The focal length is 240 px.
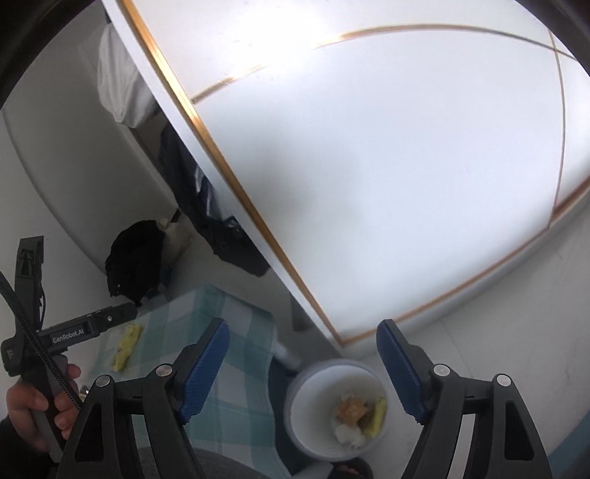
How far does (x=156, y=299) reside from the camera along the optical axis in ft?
3.95

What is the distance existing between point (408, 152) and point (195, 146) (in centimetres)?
26.2

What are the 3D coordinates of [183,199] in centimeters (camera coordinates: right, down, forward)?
(-23.2, -8.7, 45.0)

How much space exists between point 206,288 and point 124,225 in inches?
66.29

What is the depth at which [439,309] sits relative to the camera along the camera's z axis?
0.49 m

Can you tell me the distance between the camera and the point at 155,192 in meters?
2.17

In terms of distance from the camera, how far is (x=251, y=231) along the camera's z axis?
0.31 metres

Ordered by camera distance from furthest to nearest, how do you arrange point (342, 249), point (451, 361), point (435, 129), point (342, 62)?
point (451, 361) > point (342, 249) > point (435, 129) > point (342, 62)

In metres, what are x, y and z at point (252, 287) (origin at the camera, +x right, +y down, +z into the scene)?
(-0.191, 0.212, 1.020)

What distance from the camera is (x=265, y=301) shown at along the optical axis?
0.92 metres

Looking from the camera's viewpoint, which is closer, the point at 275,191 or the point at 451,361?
the point at 275,191

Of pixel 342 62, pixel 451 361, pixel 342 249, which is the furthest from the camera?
pixel 451 361

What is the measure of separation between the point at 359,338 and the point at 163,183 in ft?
8.40

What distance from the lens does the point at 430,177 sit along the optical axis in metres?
0.30

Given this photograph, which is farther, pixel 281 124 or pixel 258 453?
pixel 258 453

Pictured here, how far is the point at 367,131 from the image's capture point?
252mm

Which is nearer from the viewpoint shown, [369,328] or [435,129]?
[435,129]

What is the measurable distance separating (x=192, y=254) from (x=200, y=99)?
5.028 ft

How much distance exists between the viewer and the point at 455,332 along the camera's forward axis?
1.576ft

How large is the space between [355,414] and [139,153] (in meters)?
2.78

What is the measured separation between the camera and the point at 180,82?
0.19 meters

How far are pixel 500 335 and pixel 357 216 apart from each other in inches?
20.90

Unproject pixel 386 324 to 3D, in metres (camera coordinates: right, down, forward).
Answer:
(0.041, 0.038, 0.095)
